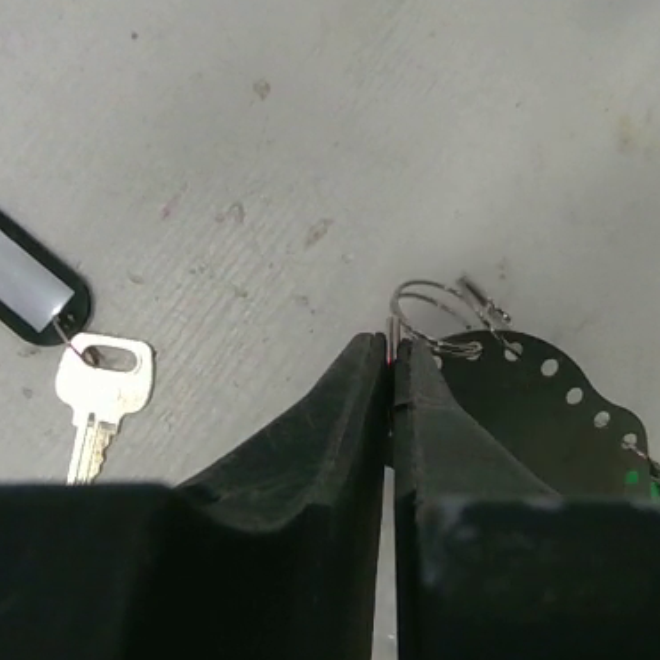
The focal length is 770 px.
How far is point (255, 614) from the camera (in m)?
0.05
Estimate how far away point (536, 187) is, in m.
0.23
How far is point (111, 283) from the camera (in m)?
0.21
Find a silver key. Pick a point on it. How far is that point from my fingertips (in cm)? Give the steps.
Where the fingertips would meet: at (392, 351), depth ≈ 14.9 cm
Silver key: at (105, 392), depth ≈ 20.7 cm
Forward = object depth − fingertip depth = 20.7 − 14.9 = 5.8 cm
Right of the fingertips ≈ -8.0 cm
Down from the fingertips ≈ 1.8 cm
Straight-line distance = √(forward² + right² + down²) = √(5.8² + (-8.0)² + 1.8²) = 10.0 cm
